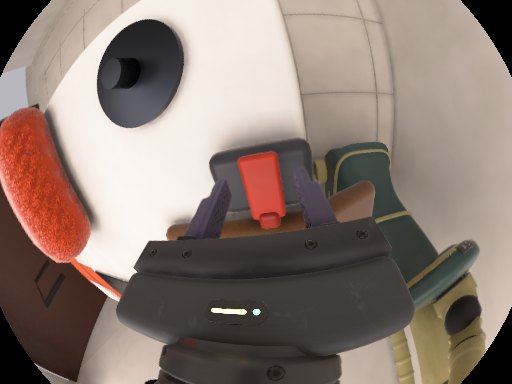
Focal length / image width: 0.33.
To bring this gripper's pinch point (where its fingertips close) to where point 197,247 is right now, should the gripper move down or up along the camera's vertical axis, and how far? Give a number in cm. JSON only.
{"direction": "down", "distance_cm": 3.2}

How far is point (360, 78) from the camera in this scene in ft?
2.280

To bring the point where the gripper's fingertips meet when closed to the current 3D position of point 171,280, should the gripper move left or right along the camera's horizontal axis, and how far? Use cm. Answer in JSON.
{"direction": "left", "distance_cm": 3.7}

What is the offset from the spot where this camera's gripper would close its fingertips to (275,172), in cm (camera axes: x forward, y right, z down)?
(3.2, 1.7, -1.3)

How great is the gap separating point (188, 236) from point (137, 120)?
0.226m

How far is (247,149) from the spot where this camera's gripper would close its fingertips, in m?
0.058

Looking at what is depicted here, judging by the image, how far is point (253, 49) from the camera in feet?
0.525

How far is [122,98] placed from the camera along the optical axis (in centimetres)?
17.6

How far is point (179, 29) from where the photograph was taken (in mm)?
138

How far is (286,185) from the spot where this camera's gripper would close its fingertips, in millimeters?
61

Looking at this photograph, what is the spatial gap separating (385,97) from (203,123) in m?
1.140

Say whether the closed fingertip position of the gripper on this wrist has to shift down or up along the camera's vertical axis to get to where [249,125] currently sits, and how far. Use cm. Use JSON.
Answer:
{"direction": "up", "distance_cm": 8.2}

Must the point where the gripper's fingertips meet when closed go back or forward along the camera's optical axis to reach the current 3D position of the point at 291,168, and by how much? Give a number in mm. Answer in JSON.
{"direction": "forward", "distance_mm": 39}

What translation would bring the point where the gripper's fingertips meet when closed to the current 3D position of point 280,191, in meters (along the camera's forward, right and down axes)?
(0.046, 0.024, 0.008)

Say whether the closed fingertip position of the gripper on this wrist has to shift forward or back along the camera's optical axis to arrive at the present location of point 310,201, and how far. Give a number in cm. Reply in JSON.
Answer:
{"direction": "back", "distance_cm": 5.4}

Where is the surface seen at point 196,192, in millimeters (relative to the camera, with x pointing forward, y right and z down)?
(281, -103, 1)

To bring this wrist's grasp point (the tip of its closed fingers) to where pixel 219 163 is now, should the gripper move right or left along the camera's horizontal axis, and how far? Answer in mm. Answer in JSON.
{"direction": "left", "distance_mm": 47}

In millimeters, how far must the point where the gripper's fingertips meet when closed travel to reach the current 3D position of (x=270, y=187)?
44

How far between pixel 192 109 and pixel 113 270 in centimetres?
87.9

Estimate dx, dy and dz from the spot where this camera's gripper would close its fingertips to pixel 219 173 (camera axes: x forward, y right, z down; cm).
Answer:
(4.7, -4.8, -1.4)
